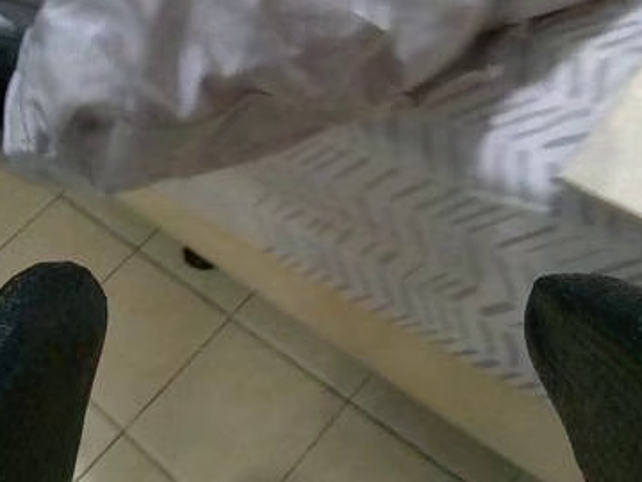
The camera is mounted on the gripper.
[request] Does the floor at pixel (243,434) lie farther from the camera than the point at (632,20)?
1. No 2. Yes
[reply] 2.
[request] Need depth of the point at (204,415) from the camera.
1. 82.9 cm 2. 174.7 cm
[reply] 1.
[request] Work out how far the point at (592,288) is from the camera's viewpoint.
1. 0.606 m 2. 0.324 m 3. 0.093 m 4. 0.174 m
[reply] 3.
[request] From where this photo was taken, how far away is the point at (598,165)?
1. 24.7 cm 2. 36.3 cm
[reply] 2.
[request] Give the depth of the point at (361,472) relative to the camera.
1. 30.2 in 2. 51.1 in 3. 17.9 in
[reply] 1.
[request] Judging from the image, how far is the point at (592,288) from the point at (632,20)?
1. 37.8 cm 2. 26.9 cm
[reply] 1.
